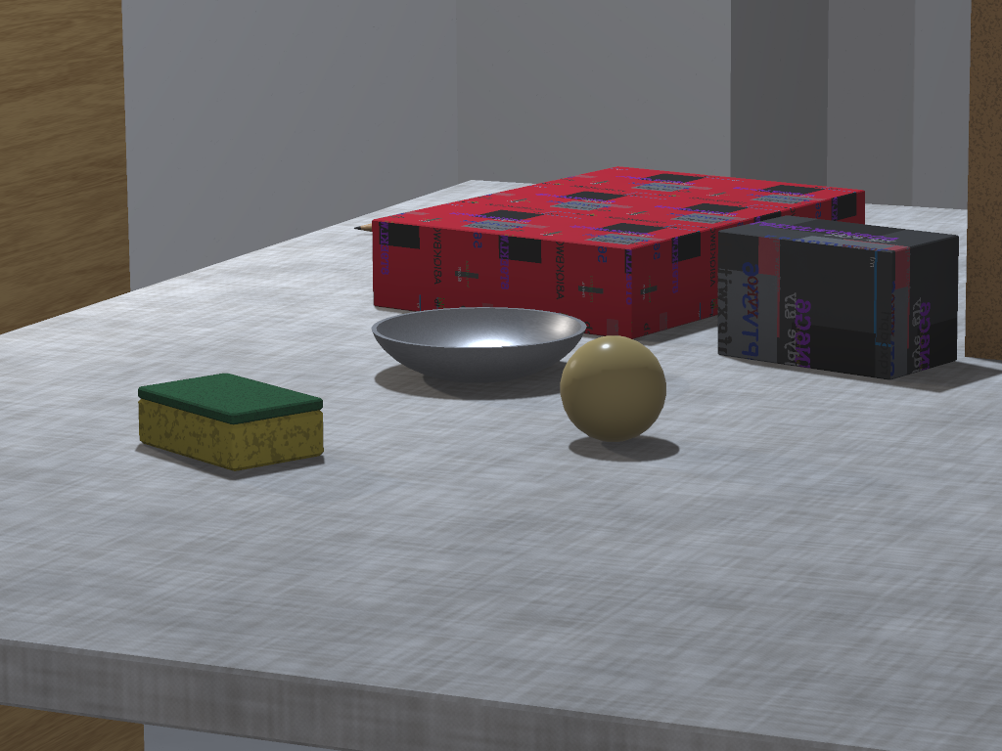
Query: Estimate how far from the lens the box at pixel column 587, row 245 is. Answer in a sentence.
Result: In camera coordinates, the box at pixel column 587, row 245 has a depth of 2.19 m.
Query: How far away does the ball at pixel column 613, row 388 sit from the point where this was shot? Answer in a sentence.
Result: The camera depth at the ball at pixel column 613, row 388 is 1.88 m.
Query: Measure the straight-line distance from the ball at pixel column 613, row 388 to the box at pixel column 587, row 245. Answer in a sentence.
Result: Measured point to point, the ball at pixel column 613, row 388 and the box at pixel column 587, row 245 are 0.33 m apart.
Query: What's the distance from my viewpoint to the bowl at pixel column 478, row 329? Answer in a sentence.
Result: Measured from the camera, the bowl at pixel column 478, row 329 is 2.14 m away.
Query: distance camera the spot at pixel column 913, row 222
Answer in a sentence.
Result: The distance between the camera and the spot at pixel column 913, row 222 comes out to 2.61 m.
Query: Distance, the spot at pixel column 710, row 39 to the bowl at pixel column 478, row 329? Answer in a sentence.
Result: The straight-line distance between the spot at pixel column 710, row 39 and the bowl at pixel column 478, row 329 is 2.88 m.
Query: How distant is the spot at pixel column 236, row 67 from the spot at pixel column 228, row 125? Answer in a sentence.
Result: distance from the spot at pixel column 228, row 125 to the spot at pixel column 236, row 67 is roughly 0.09 m
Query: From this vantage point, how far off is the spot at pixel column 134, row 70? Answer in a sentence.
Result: The spot at pixel column 134, row 70 appears at a camera distance of 5.44 m.
